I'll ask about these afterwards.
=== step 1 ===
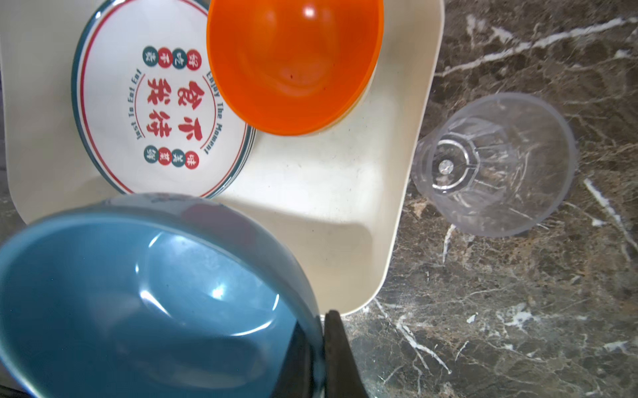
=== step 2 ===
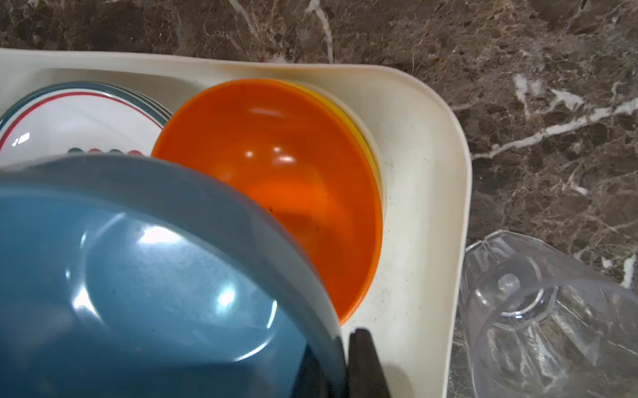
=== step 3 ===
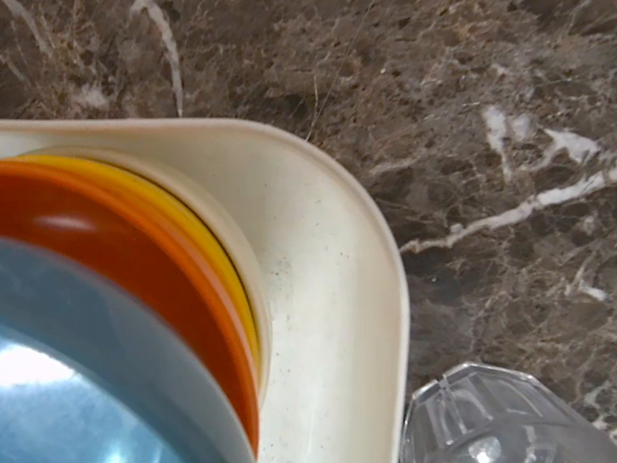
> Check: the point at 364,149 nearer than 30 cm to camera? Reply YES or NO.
YES
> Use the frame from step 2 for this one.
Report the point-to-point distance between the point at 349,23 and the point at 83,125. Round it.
20 cm
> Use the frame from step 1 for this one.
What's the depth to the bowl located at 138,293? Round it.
11 cm
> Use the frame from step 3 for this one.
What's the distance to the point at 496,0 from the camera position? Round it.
19 cm
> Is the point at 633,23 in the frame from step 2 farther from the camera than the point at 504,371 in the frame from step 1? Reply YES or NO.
NO
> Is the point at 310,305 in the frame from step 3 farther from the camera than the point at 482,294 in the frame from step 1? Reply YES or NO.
NO
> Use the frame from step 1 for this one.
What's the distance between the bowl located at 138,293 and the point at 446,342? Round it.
29 cm
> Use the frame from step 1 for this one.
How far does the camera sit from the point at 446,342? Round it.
25 cm
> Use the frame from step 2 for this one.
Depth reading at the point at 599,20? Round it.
18 cm
